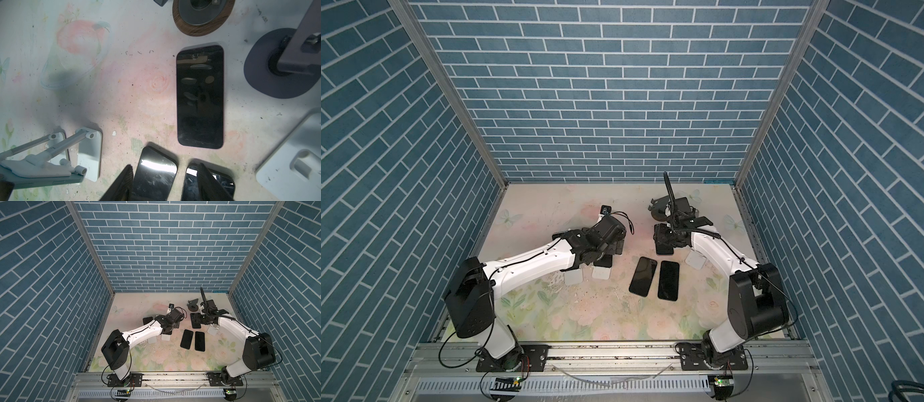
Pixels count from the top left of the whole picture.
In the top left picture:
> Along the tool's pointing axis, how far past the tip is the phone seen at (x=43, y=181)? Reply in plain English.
Close to 0.037 m.
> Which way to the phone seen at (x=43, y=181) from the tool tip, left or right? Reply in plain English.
It's left for the phone seen at (x=43, y=181).
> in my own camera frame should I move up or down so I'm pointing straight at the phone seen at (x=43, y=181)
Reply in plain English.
Needs to go down.
